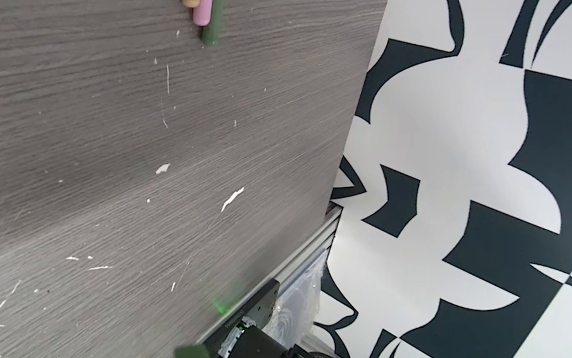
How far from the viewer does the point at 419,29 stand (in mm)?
600

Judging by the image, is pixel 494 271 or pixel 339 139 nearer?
pixel 339 139

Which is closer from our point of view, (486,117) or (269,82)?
(269,82)

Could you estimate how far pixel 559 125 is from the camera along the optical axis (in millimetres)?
565

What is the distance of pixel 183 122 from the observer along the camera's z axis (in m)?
0.261

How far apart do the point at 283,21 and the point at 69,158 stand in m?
0.208

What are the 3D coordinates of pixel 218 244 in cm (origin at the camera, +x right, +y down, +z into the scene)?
(-6.4, 5.7, 37.3)

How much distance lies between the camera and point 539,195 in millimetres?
594

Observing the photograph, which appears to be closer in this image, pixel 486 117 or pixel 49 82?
pixel 49 82

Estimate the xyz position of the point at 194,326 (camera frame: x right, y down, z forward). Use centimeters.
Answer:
(-9.2, 13.8, 39.3)

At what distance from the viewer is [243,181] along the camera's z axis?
37.1 cm

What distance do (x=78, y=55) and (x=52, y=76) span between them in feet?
0.053

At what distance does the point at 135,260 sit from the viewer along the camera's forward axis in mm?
267

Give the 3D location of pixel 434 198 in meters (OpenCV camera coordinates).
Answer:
(0.201, 0.027, 0.652)

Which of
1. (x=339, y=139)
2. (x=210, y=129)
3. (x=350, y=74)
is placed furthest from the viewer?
(x=339, y=139)

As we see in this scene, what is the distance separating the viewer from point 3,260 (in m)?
0.170

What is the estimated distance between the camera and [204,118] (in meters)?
0.283

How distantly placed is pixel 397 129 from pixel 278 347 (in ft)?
1.142

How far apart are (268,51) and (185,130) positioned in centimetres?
10.2

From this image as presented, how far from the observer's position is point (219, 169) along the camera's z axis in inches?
12.89

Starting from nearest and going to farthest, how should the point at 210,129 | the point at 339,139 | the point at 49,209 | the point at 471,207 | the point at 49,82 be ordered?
the point at 49,82 → the point at 49,209 → the point at 210,129 → the point at 339,139 → the point at 471,207

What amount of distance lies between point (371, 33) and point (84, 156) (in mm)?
415

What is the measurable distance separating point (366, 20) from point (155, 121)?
336 mm
